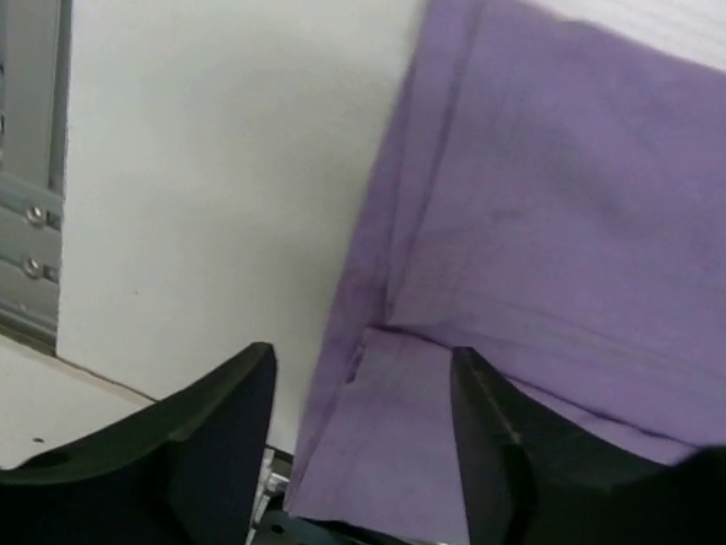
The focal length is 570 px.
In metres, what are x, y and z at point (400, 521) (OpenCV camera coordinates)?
(0.019, 0.124, 0.279)

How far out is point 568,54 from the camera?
0.176m

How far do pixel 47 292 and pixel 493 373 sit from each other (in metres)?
0.244

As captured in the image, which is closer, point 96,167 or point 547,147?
point 547,147

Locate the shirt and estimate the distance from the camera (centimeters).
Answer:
[623,231], 19.4 centimeters

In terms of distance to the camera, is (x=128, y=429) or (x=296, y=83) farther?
(x=296, y=83)

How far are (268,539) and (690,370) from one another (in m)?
0.219

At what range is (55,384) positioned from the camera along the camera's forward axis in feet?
0.910

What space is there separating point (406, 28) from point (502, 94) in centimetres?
3.7

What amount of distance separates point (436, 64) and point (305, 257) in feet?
0.285

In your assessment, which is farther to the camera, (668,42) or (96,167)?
(96,167)

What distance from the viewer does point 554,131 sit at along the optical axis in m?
0.186

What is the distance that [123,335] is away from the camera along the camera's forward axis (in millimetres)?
263

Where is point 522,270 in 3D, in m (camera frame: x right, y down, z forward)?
(0.059, -0.001, 0.209)

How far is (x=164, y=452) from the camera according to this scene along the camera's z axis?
0.260ft

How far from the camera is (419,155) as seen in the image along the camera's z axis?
199 mm

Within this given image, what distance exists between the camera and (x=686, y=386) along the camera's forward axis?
8.42 inches

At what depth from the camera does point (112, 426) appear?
9.2 cm
